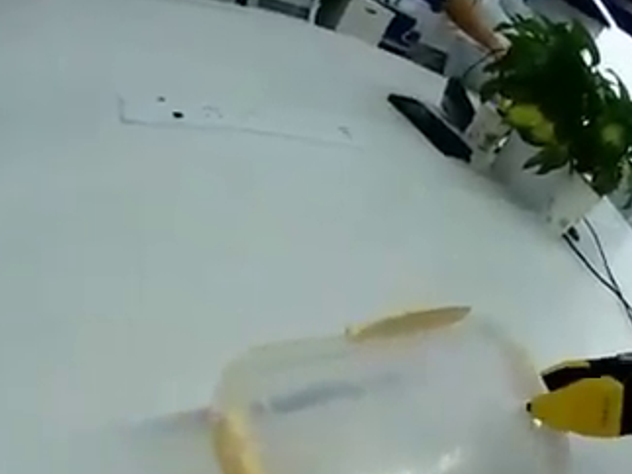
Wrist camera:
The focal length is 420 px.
**Tell me if pixel [112, 286] is beyond 0.1 m from the camera. Return a boolean.**
True

**In this photo, does pixel [310, 294] lie less than 0.1 m from the point the shot was taken from? Return a boolean.**
False

**Under 0.4 m from the camera, pixel [335, 47]? Return a boolean.**
False

**distance from camera to pixel [366, 239] (m)?**
Looks like 0.348 m.

**Pixel [419, 222] and pixel [404, 28]: how much farther off is the second one (m)?**
Pixel [404, 28] sits 3.841 m further back.

